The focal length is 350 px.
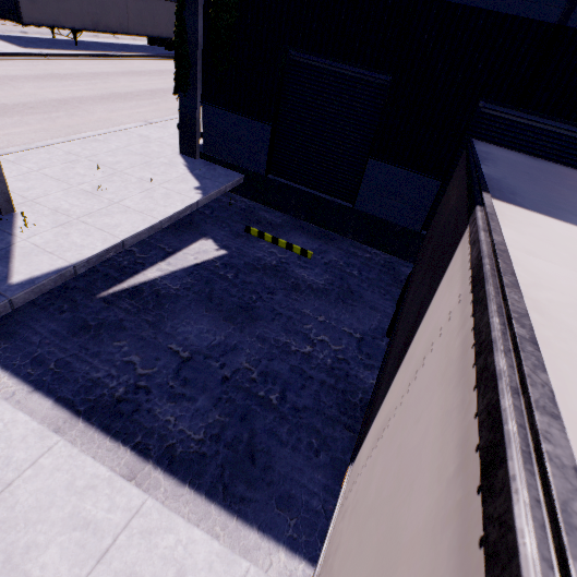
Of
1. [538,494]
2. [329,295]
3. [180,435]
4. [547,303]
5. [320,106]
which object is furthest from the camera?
[320,106]

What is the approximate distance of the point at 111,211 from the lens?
26.7 feet

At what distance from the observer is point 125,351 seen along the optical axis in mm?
5966

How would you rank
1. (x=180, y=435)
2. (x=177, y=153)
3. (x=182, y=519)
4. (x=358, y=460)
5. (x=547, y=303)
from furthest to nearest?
1. (x=177, y=153)
2. (x=180, y=435)
3. (x=182, y=519)
4. (x=358, y=460)
5. (x=547, y=303)

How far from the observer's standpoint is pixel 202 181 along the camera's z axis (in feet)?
33.8

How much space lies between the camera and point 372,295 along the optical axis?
896cm

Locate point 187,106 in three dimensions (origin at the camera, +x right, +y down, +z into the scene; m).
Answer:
(-3.10, -5.62, 10.73)

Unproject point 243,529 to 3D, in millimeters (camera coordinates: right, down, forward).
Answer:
(-510, 2809, 4194)

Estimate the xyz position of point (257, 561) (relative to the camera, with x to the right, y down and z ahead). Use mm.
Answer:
(-326, 3010, 3975)

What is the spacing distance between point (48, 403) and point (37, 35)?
100 feet

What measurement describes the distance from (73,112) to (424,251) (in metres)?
14.6

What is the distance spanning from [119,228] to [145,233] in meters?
0.53

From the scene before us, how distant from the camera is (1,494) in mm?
3662

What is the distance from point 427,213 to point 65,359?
28.7ft

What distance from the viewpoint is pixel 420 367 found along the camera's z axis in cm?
215

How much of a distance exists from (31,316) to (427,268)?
648cm

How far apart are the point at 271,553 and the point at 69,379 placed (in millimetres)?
3705

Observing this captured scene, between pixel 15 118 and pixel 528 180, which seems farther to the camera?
pixel 15 118

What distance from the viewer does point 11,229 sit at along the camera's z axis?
22.9 feet

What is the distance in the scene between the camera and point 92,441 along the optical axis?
470 centimetres

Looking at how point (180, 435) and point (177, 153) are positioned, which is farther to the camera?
point (177, 153)

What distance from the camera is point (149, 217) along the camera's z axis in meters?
8.21

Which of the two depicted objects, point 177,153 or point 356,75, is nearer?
point 356,75
